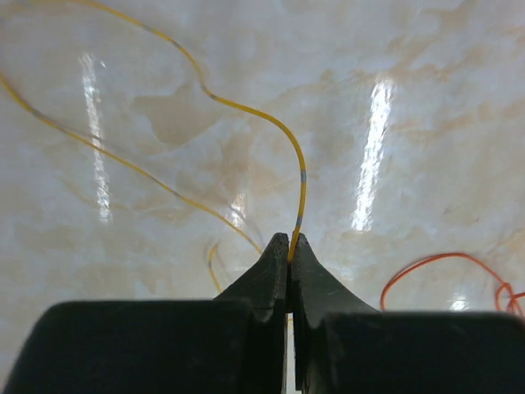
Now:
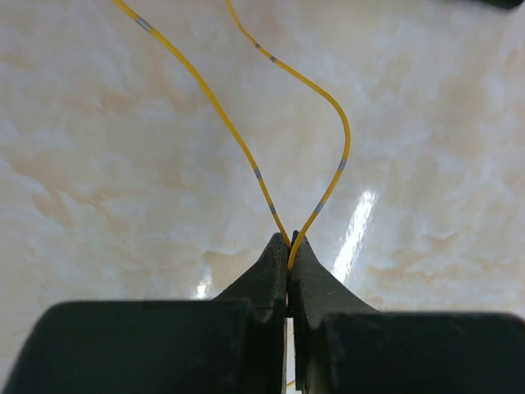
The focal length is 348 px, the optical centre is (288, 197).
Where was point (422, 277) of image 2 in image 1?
[433, 73]
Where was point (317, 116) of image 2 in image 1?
out of view
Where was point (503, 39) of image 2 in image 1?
out of view
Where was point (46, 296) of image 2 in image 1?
out of view
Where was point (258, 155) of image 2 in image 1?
out of view
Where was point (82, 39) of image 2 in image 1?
out of view
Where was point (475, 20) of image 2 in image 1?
out of view
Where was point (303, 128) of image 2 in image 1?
out of view
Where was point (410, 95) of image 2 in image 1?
out of view
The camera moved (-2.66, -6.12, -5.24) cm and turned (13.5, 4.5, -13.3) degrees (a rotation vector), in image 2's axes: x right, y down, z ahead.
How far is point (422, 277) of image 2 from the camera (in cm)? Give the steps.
Same point in image 1: (433, 73)
Lens distortion: small
Without the rotation = (433, 73) rotated by (-13.5, -4.5, 13.3) degrees = (410, 192)
Disparity in y = 192 - 277 = -85 px
Pixels from centre = 192 - 197 = -5 px
Depth = (focal length * move down - pixels from centre * move ahead) / disparity = (348 * (-6.12) - (-5) * (-5.24)) / (-85) = (-2129.76 - 26.2) / (-85) = -2155.96 / (-85) = 25.4 cm
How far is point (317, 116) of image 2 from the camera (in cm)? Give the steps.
Same point in image 1: out of view, so can't triangulate
Estimated depth: about 21.8 cm
